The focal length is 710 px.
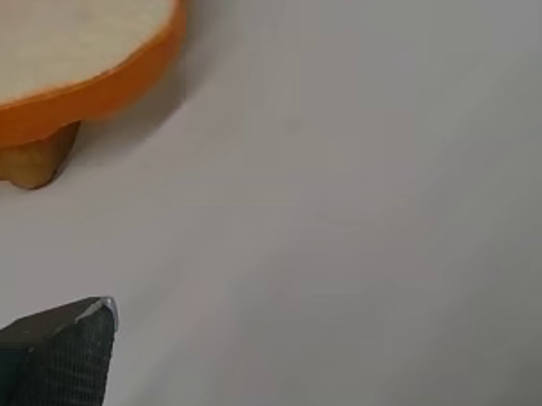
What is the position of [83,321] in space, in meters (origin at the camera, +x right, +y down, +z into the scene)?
(-0.024, 0.015, 0.091)

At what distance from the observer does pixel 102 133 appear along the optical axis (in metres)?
0.193

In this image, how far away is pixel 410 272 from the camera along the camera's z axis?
0.512 feet

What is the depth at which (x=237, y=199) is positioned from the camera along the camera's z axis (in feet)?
0.576

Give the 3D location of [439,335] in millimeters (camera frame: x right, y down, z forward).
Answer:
(35, 28, 147)

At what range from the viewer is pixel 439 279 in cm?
15.4

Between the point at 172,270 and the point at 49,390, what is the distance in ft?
0.298

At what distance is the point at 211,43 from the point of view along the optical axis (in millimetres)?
204

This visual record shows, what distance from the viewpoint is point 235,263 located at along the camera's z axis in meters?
0.166

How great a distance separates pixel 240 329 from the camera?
0.156 meters

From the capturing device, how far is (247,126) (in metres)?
0.187

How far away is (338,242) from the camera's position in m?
0.164

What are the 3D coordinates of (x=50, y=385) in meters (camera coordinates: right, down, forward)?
(-0.024, 0.020, 0.077)

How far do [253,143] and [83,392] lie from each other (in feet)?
0.344
